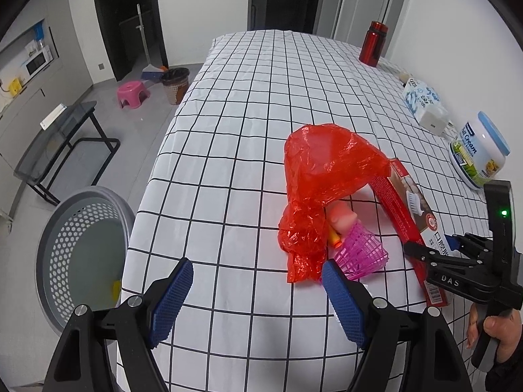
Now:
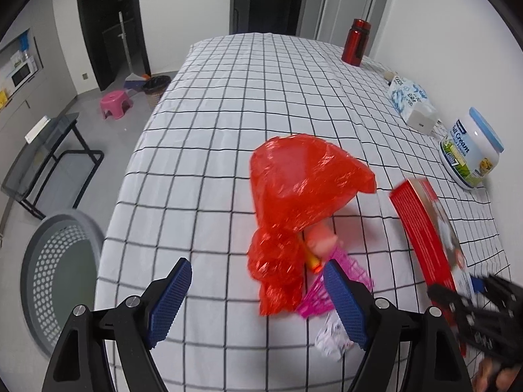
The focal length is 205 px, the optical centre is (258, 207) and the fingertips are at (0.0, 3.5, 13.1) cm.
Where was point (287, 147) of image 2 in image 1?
[319, 133]
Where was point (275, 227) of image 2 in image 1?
[306, 200]
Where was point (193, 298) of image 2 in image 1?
[224, 267]
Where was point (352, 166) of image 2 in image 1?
[371, 152]
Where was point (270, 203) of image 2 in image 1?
[303, 179]
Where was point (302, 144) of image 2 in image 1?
[331, 131]
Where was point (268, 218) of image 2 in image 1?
[300, 192]
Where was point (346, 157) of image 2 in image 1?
[366, 145]
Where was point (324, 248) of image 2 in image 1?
[345, 223]
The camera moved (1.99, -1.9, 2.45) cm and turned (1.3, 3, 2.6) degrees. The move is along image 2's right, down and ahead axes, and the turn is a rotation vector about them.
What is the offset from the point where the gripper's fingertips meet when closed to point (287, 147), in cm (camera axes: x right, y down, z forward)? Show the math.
Match in image 1: (319, 133)
Lens distortion: too large to triangulate
Estimated depth: about 14.0 cm
Right of the camera: about 2.1 cm
Down from the camera: about -4.2 cm
From the fingertips = (right, down, depth) - fingertips = (2.1, -4.2, 14.0) - (0.0, 3.5, 13.1) = (2.1, -7.7, 0.9) cm
Would the fingertips close on that exact spot? no
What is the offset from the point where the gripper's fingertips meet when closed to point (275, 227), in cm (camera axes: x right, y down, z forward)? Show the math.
Match in image 1: (306, 200)
Lens distortion: small
Without the rotation = (306, 200) rotated by (-1.3, -3, -2.6) degrees = (295, 203)
Shift in y = 203 - 227 = -24 px
Pixels from centre = 203 - 207 = -4 px
Depth = (focal length * move down - pixels from centre * move ahead) / shift = (205 * (-1.9) - (-4) * 2.45) / (-24) = (-389.5 - (-9.8)) / (-24) = -379.7 / (-24) = 15.8 cm
Right of the camera = (x - centre x) * depth / focal length = (275 - 258) * 15.8 / 205 = 1.3 cm
Down from the camera = (y - centre y) * depth / focal length = (227 - 207) * 15.8 / 205 = 1.5 cm
From the fingertips = (right, down, depth) - fingertips = (1.3, 1.5, 15.8) - (0.0, 3.5, 13.1) = (1.3, -2.0, 2.7) cm
Would the fingertips close on that exact spot? no
